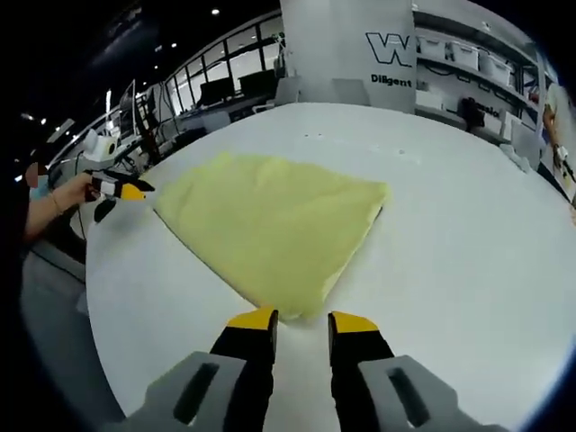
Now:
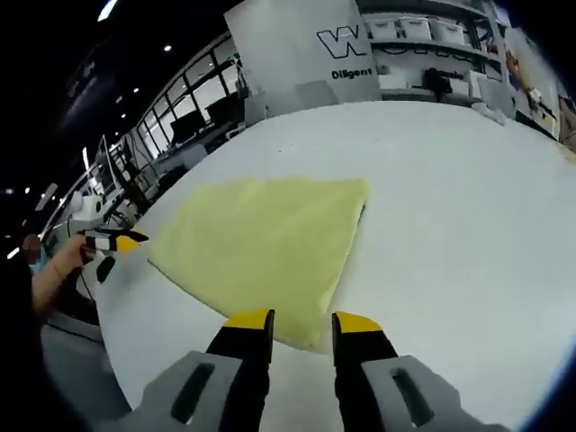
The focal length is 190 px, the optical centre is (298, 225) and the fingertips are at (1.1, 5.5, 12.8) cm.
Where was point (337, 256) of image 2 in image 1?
[345, 251]
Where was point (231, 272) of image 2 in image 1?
[238, 238]
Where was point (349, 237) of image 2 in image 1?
[361, 235]
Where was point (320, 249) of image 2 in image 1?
[332, 238]
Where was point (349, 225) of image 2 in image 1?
[363, 224]
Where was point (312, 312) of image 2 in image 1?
[313, 296]
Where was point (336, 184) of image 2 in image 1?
[357, 181]
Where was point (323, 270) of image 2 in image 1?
[329, 260]
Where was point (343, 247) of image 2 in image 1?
[352, 243]
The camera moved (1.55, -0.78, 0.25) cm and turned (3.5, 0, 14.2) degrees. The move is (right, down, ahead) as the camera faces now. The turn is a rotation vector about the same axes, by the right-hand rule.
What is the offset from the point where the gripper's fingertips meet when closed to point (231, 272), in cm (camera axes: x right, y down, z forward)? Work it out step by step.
Same point in image 1: (238, 238)
Lens distortion: too large to triangulate
Depth by eye: about 20.2 cm
Right of the camera: about -7.6 cm
Down from the camera: about 5.3 cm
Offset = (right, down, depth) - fingertips = (-7.6, 5.3, 20.2) - (1.1, 5.5, 12.8) = (-8.7, -0.2, 7.4) cm
Would closing now pinch that exact spot? no
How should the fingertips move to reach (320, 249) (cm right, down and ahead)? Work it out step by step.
Same point in image 1: (332, 238)
Lens distortion: small
Corrected for the turn = (332, 238) rotated by (-3.5, 0, -14.2) degrees = (336, 241)
Disparity in x = 336 - 320 = 16 px
Pixels from centre = 336 - 298 = 38 px
Depth = (focal length * move right - pixels from centre * move ahead) / disparity = (190 * 1.55 - 38 * 0.25) / 16 = (294.5 - 9.5) / 16 = 285 / 16 = 17.8 cm
Right of the camera = (x - centre x) * depth / focal length = (320 - 298) * 17.8 / 190 = 2.1 cm
Down from the camera = (y - centre y) * depth / focal length = (249 - 225) * 17.8 / 190 = 2.2 cm
Offset = (right, down, depth) - fingertips = (2.1, 2.2, 17.8) - (1.1, 5.5, 12.8) = (1.0, -3.3, 5.0) cm
Would closing now pinch that exact spot? no
